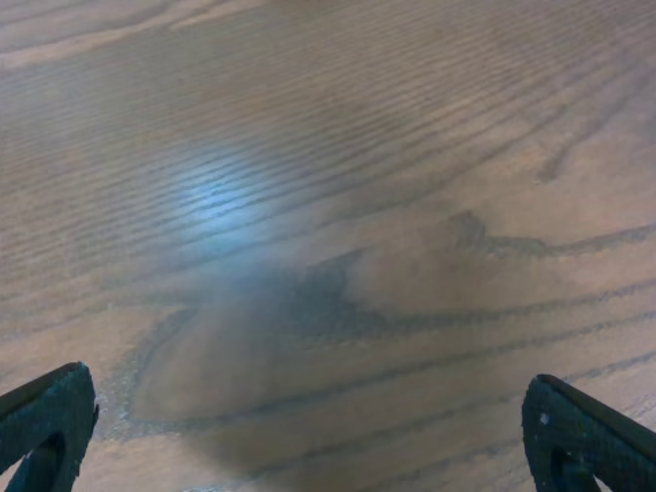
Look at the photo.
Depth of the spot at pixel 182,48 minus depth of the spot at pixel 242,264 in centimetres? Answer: 6.1 cm.
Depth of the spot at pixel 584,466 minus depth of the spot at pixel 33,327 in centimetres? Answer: -10.6 cm.
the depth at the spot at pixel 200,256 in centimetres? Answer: 20.1 cm.
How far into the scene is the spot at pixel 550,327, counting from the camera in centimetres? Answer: 18.8 cm.
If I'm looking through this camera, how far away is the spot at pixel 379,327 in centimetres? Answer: 18.7 cm.
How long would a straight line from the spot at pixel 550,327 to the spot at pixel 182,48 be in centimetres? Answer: 24.6 cm.
